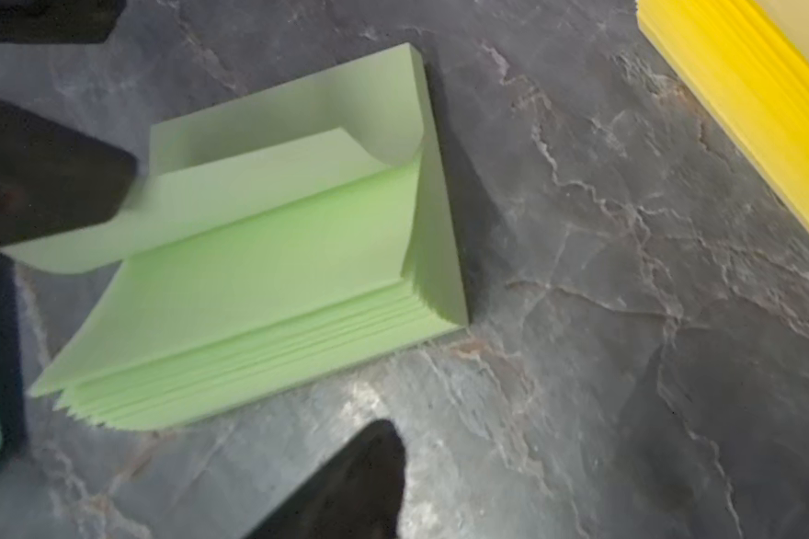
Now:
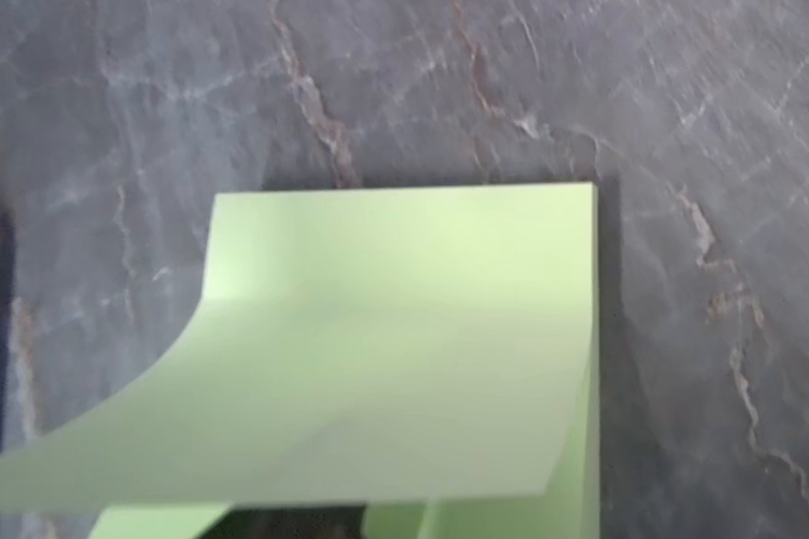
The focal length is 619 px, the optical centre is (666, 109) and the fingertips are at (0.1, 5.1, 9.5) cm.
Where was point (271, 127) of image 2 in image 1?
[187, 88]
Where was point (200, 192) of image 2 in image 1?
[142, 143]
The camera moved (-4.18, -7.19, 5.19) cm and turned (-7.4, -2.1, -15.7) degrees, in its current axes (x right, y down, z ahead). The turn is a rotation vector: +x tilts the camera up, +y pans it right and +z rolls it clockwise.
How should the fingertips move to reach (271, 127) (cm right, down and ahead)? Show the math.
In image 1: (187, 88)
Lens distortion: small
With the camera's turn undone = (187, 88) rotated by (7.4, 2.1, 15.7) degrees = (244, -117)
Shift in y = -117 - 127 = -244 px
Pixels from centre = -117 - 109 = -226 px
Depth = (focal length * move down - pixels from centre * move ahead) / shift = (619 * (-7.19) - (-226) * 5.19) / (-244) = (-4450.61 - (-1172.94)) / (-244) = -3277.67 / (-244) = 13.4 cm
Right of the camera = (x - centre x) * depth / focal length = (271 - 666) * 13.4 / 619 = -8.6 cm
Down from the camera = (y - centre y) * depth / focal length = (127 - 109) * 13.4 / 619 = 0.4 cm
From the fingertips = (right, down, depth) - fingertips = (-8.6, 0.4, 13.4) - (0.1, 5.1, 9.5) = (-8.7, -4.7, 3.9) cm
Between the fingers? no
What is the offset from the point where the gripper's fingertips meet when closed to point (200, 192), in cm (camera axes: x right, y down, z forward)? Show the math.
In image 1: (142, 143)
Lens distortion: small
With the camera's turn undone = (142, 143) rotated by (7.4, 2.1, 15.7) degrees = (193, -74)
Shift in y = -74 - 192 = -266 px
Pixels from centre = -74 - 109 = -183 px
Depth = (focal length * move down - pixels from centre * move ahead) / shift = (619 * (-7.19) - (-183) * 5.19) / (-266) = (-4450.61 - (-949.77)) / (-266) = -3500.84 / (-266) = 13.2 cm
Right of the camera = (x - centre x) * depth / focal length = (200 - 666) * 13.2 / 619 = -9.9 cm
Down from the camera = (y - centre y) * depth / focal length = (192 - 109) * 13.2 / 619 = 1.8 cm
From the fingertips = (right, down, depth) - fingertips = (-9.9, 1.8, 13.2) - (0.1, 5.1, 9.5) = (-10.0, -3.3, 3.7) cm
Between the fingers? no
